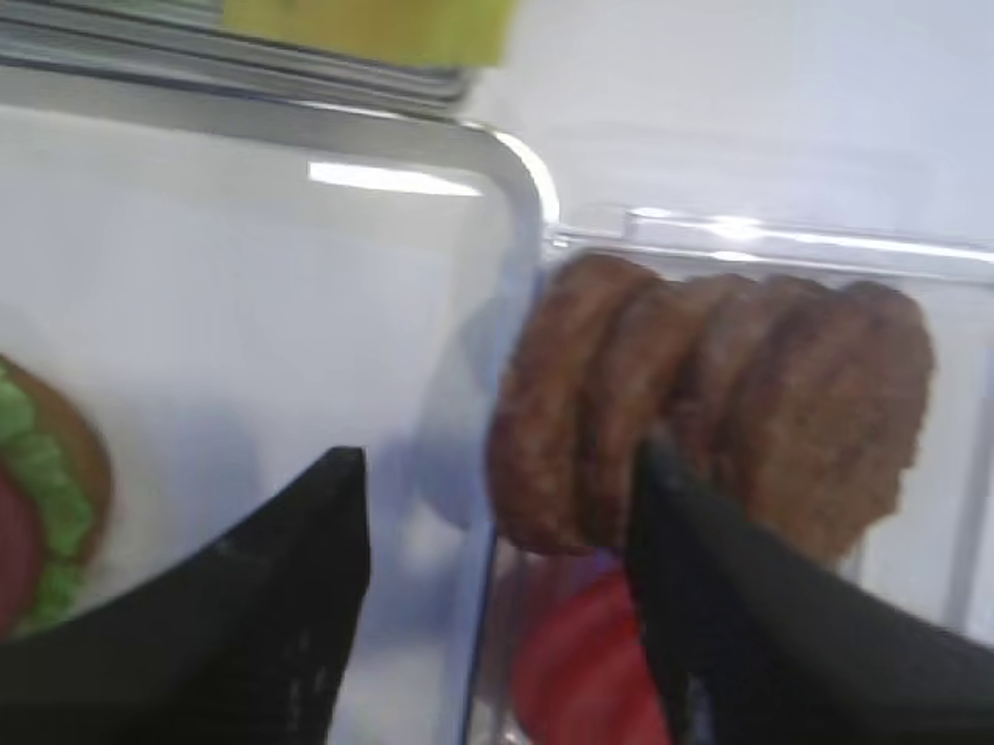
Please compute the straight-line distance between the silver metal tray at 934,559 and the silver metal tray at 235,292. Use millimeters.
about 262 mm
